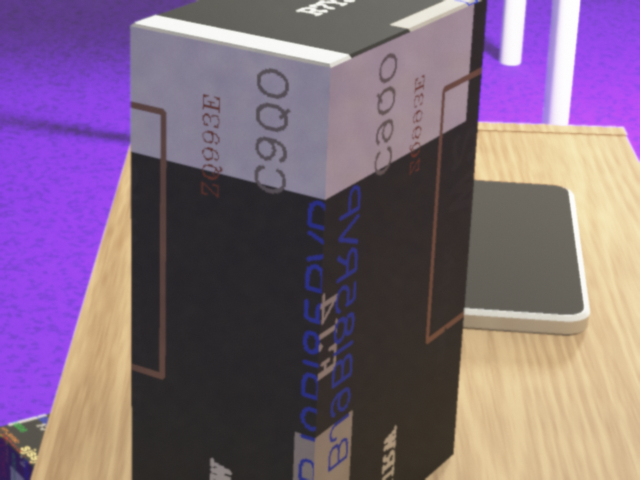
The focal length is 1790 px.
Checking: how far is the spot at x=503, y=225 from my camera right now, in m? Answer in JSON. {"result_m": 0.726}
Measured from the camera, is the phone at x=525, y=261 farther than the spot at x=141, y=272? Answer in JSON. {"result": true}
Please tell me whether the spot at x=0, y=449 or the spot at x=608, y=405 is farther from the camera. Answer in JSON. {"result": "spot at x=0, y=449"}
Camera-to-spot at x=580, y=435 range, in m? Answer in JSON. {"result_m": 0.579}
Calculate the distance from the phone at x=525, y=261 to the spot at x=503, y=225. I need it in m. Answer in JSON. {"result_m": 0.038}
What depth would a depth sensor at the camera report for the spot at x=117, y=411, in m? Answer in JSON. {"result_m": 0.583}
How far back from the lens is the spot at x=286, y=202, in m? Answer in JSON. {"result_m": 0.457}
